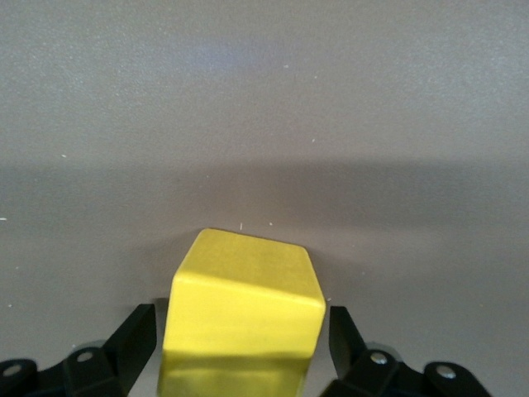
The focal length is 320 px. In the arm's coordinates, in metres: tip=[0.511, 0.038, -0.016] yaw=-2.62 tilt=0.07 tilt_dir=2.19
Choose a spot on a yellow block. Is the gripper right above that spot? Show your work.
Yellow block: pixel (245, 316)
Going straight down, the gripper lands at: (245, 316)
Error right in the picture ≈ 0.003 m
Error up in the picture ≈ 0.034 m
Picture right, in the arm's axes = (cos(yaw), sin(yaw)) = (cos(-2.62), sin(-2.62)) = (-0.867, -0.498)
Picture up, in the arm's axes = (-sin(yaw), cos(yaw)) = (0.498, -0.867)
Move = error right · picture right + error up · picture up = 0.003 · (-0.867, -0.498) + 0.034 · (0.498, -0.867) = (0.014, -0.031) m
Target = tip + move = (0.511, 0.038) + (0.014, -0.031) = (0.525, 0.007) m
Length of the move = √(0.014² + (-0.031)²) = 0.034 m
Lined up (within 0.02 m)? 0.034 ≥ 0.02, so no
